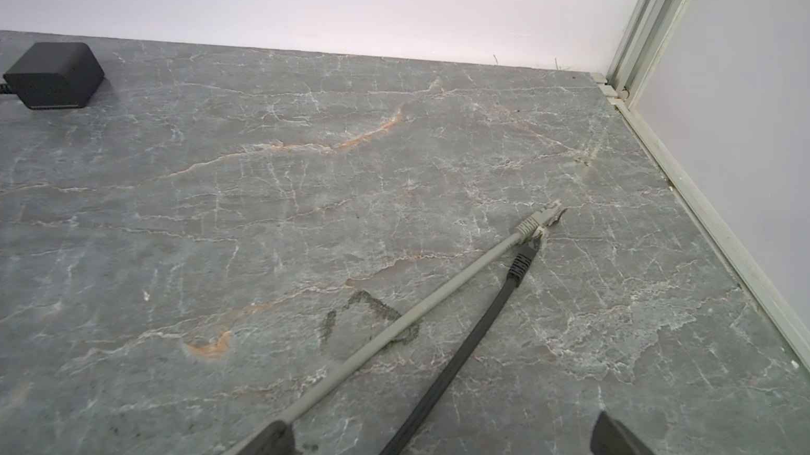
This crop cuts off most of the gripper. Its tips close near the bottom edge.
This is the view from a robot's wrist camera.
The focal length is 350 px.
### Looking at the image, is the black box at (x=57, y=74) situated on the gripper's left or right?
left

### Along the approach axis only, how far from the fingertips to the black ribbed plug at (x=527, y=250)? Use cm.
12.3 cm

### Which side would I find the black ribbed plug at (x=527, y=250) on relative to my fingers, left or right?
right

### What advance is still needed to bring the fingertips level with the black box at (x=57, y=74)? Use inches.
8.4 in

